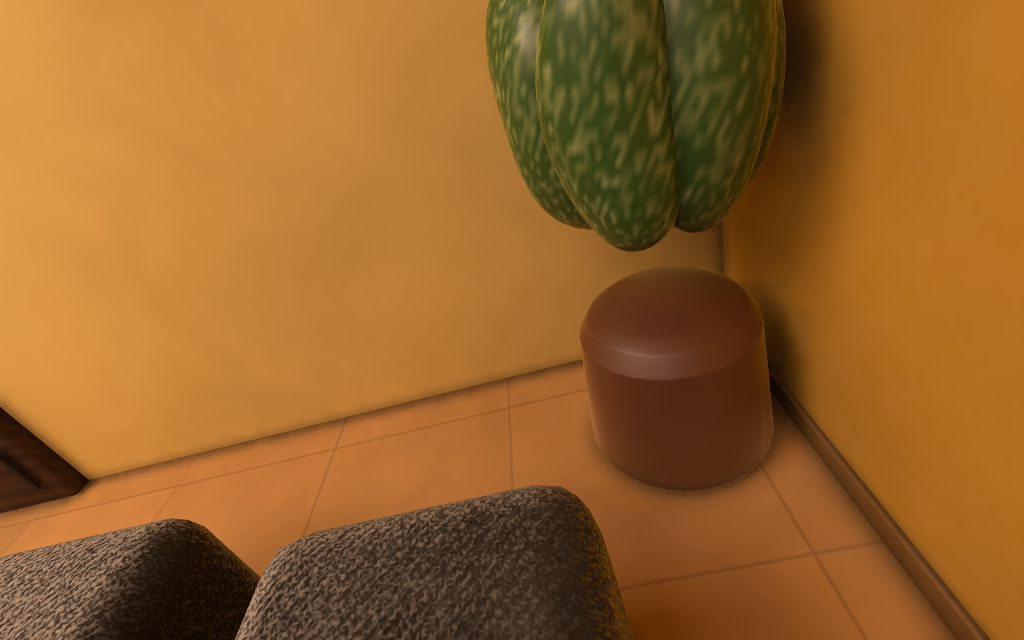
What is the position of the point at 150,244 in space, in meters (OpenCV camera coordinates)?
(-0.745, -0.156, 0.958)

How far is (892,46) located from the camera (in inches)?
17.29

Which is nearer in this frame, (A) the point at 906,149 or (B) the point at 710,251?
(A) the point at 906,149

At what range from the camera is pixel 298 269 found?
1.001 m

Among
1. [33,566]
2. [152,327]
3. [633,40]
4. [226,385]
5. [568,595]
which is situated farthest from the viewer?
[226,385]

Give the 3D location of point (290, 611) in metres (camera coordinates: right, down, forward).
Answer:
(-0.206, 0.271, 0.431)

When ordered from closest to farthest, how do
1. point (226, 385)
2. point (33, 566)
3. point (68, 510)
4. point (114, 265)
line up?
point (33, 566) → point (114, 265) → point (226, 385) → point (68, 510)

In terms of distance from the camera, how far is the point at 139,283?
1005mm

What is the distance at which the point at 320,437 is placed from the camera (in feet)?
3.972

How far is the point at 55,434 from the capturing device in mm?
1235

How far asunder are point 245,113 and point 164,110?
0.140m

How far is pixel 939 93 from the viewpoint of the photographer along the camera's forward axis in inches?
15.89

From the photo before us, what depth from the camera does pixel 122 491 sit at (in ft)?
4.131

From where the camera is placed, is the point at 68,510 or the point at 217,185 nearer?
the point at 217,185

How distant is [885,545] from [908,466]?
16.4 centimetres

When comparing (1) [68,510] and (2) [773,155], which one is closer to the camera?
(2) [773,155]

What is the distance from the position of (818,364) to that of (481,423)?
2.229ft

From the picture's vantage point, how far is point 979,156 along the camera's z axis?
0.382m

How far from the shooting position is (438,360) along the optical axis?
3.762ft

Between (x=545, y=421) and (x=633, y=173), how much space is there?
661mm

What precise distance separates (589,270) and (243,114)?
72.8cm

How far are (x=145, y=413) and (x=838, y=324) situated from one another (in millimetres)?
1531

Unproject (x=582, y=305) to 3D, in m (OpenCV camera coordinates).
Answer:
(0.163, -0.034, 1.075)
